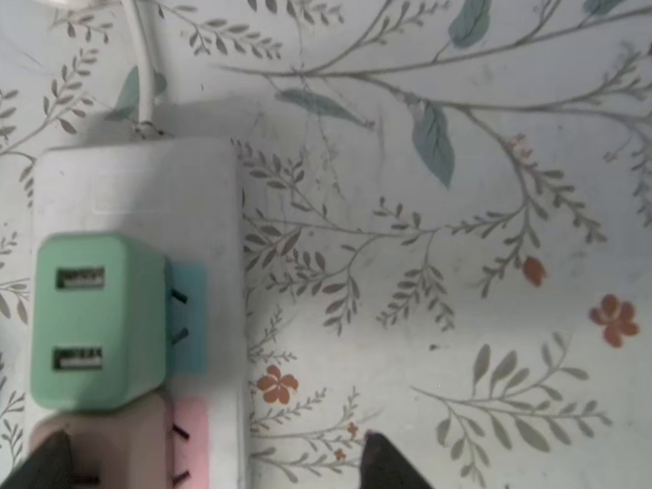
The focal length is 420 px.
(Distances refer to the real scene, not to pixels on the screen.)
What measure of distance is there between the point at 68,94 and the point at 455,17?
175 millimetres

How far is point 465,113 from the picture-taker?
0.19 meters

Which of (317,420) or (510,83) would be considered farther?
(510,83)

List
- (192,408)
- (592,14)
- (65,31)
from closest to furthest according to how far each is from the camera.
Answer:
(192,408) → (65,31) → (592,14)

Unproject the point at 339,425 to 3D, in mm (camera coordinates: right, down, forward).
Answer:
(3, 65, 171)

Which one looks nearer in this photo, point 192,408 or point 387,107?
point 192,408

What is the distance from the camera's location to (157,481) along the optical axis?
11.1 centimetres

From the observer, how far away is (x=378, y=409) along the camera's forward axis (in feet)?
0.57

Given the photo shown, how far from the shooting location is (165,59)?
17.4cm

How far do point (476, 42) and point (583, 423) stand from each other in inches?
5.68

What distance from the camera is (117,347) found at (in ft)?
0.30

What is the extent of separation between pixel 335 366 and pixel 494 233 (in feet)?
0.26

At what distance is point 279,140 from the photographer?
0.18 metres

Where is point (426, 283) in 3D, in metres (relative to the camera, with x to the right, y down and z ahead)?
(0.037, 0.014, 0.182)

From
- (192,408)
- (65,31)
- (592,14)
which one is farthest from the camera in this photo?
(592,14)

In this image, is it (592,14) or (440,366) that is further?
(592,14)

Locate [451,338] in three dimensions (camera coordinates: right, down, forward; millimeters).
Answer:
(45, 33, 181)

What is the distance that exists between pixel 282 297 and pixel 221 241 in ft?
0.14

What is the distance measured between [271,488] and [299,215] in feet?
0.33

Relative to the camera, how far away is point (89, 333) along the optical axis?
0.09 m

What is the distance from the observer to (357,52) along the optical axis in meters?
0.19

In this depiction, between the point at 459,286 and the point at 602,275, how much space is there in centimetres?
5.2

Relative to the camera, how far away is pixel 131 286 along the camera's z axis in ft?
0.31
